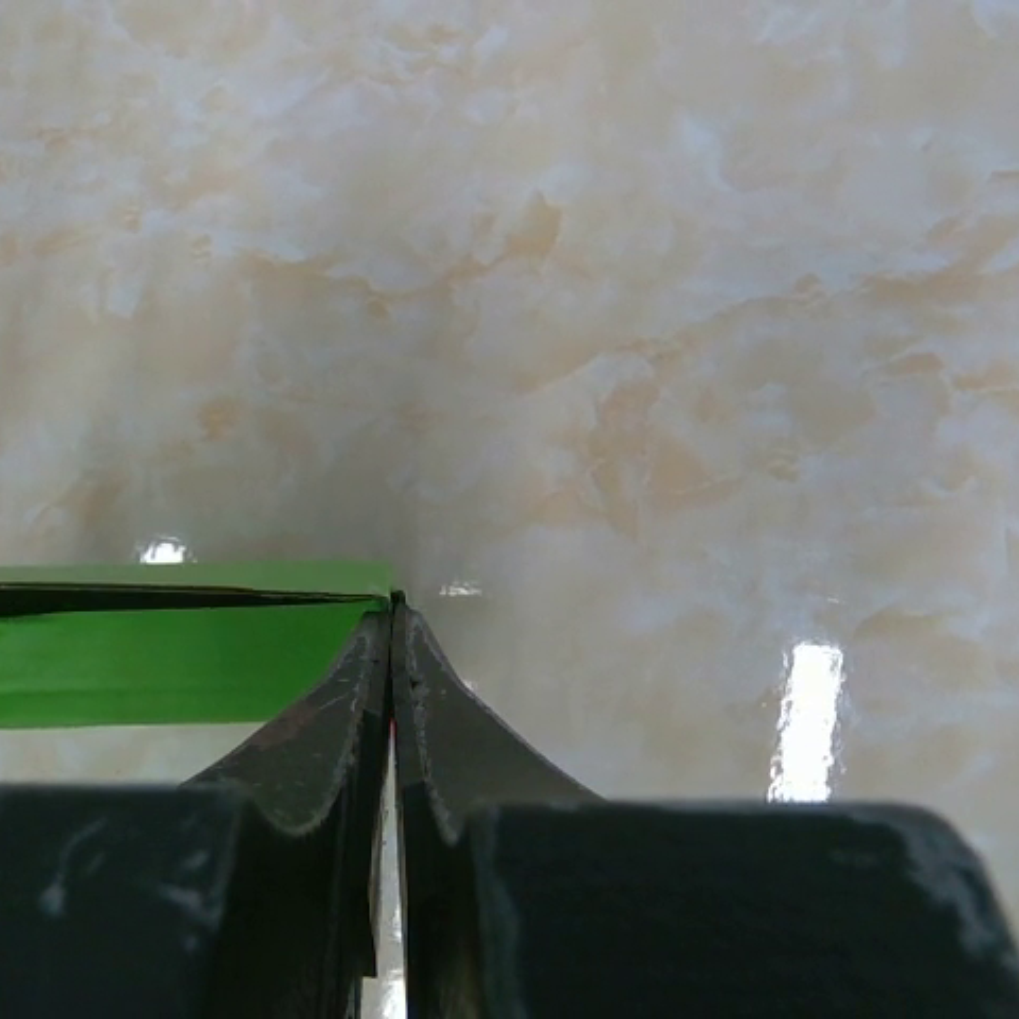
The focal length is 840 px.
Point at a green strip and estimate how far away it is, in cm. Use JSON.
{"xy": [166, 667], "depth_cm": 15.8}
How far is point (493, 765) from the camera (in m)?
0.08
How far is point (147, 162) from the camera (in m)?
0.28
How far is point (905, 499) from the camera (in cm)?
21.8
